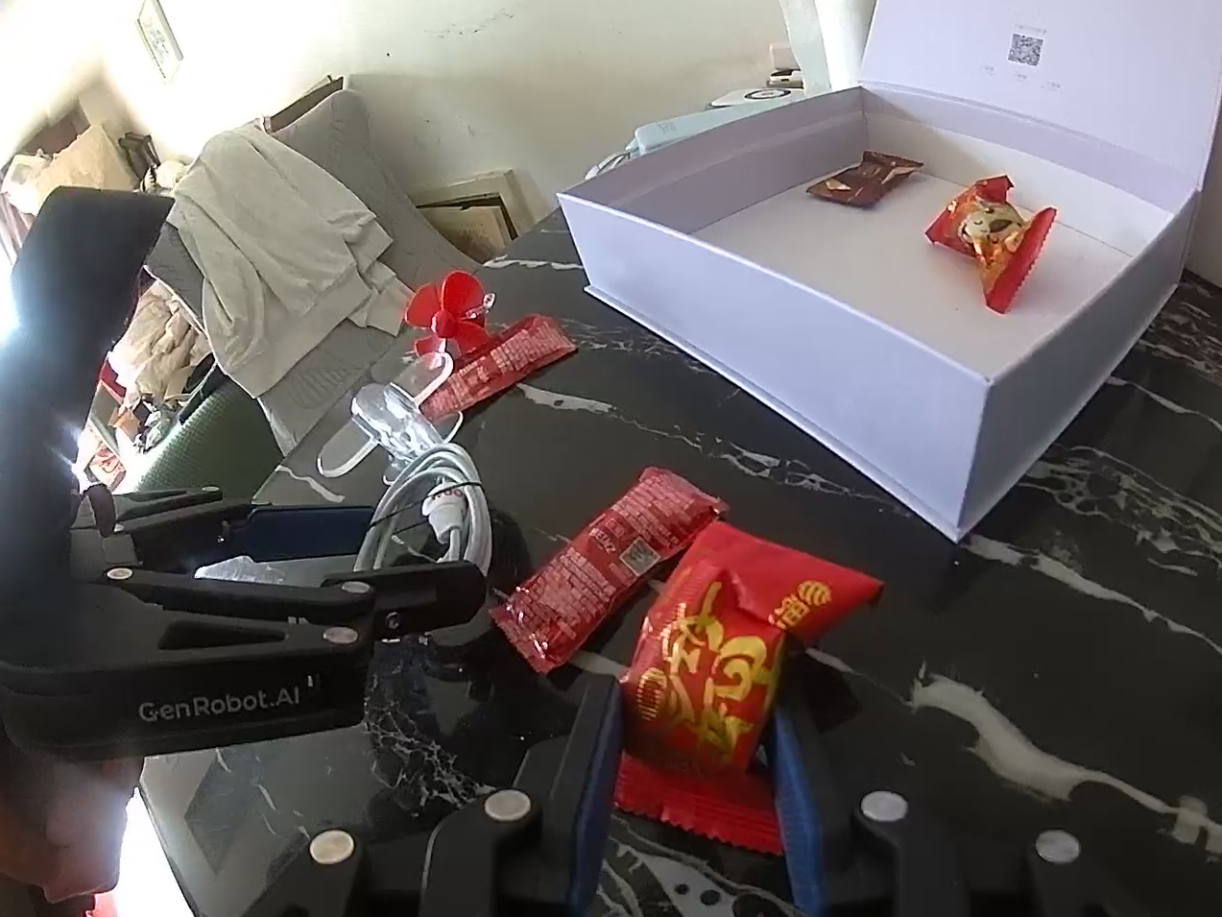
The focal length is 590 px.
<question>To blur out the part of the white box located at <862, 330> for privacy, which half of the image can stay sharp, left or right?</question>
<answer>left</answer>
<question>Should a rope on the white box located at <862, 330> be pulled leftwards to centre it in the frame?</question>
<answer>yes</answer>
